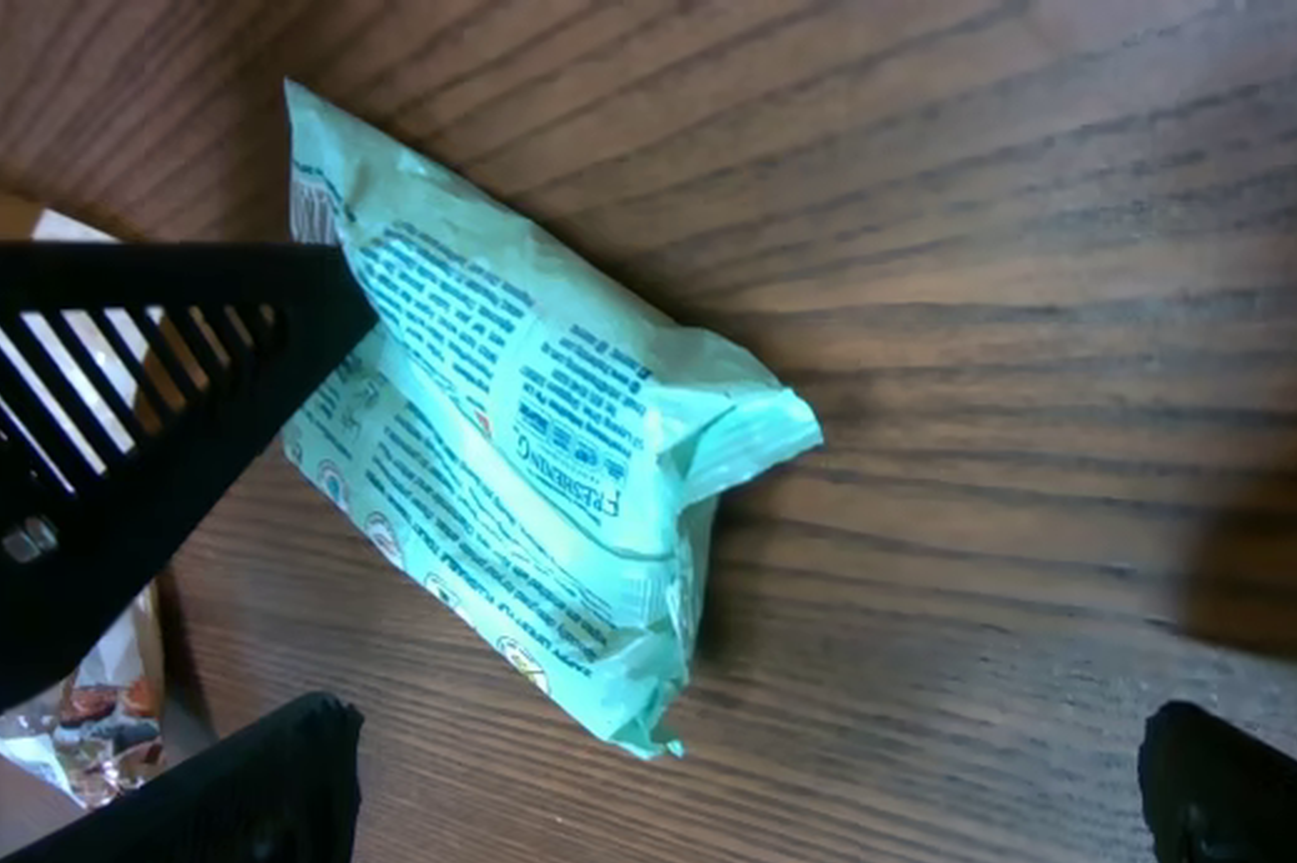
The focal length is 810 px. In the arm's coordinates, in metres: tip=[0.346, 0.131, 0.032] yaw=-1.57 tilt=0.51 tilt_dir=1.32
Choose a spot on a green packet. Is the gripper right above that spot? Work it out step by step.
Green packet: at (525, 435)
Spot straight below the gripper: (894, 593)
Gap right in the image ~ -0.049 m
Gap up in the image ~ 0.026 m
Image right, in the arm's axes = (cos(yaw), sin(yaw)) = (cos(-1.57), sin(-1.57)) = (0.001, -1.000)
Image up, in the arm's axes = (-sin(yaw), cos(yaw)) = (1.000, 0.001)
Move = gap right * image right + gap up * image up = -0.049 * (0.001, -1.000) + 0.026 * (1.000, 0.001) = (0.026, 0.049) m
Target = tip + move = (0.346, 0.131) + (0.026, 0.049) = (0.372, 0.180) m
Length of the move = sqrt(0.026**2 + 0.049**2) = 0.055 m
Lined up (within 0.02 m)? 0.055 >= 0.02, so no
